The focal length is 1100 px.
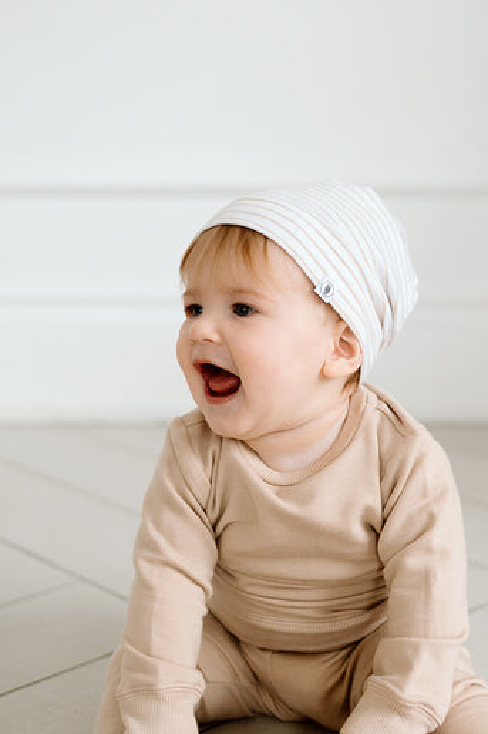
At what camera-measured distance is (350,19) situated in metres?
1.87

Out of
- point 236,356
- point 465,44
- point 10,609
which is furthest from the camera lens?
point 465,44

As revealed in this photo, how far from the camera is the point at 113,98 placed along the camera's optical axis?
192 cm

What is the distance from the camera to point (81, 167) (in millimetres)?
1947

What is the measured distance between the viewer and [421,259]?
1925mm

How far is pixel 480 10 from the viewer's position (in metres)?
1.85

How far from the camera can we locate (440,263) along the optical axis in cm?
193

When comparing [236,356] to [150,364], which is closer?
[236,356]

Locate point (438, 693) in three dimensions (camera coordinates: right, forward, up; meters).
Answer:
(0.15, 0.82, -0.25)

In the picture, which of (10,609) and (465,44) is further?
(465,44)

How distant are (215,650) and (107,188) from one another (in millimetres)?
1145

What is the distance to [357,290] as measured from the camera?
862 millimetres

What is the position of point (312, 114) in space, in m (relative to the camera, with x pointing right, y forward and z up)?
(0.12, 1.91, 0.43)

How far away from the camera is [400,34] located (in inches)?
73.7

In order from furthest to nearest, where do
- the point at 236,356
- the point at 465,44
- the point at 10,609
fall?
the point at 465,44 > the point at 10,609 > the point at 236,356

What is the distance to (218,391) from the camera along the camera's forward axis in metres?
0.87

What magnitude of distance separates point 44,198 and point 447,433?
32.3 inches

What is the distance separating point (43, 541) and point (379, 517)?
666 mm

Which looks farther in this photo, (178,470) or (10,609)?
(10,609)

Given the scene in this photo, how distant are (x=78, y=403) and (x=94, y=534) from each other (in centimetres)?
60

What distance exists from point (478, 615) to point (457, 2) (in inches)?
43.7

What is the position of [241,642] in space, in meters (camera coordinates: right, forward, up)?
(0.00, 0.99, -0.25)

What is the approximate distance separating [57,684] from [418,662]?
1.30 feet
